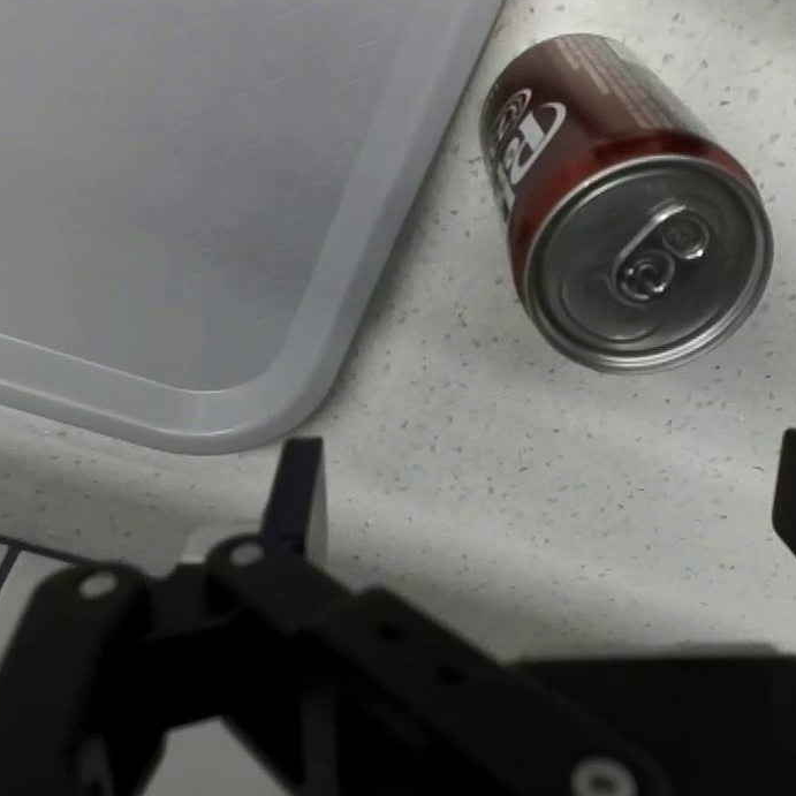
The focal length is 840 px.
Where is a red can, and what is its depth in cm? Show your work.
Pixel: (621, 214)
Opposite edges: (507, 228), (744, 168)
Size in pixels = √((744 − 507)² + (228 − 168)²) = 244 px
Actual size ≈ 5.1 cm
Depth = focal length × actual size / size in pixels = 840 × 5.1 / 244 = 17.6 cm
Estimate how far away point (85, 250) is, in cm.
29.4
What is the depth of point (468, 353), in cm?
32.3
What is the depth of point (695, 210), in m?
0.178
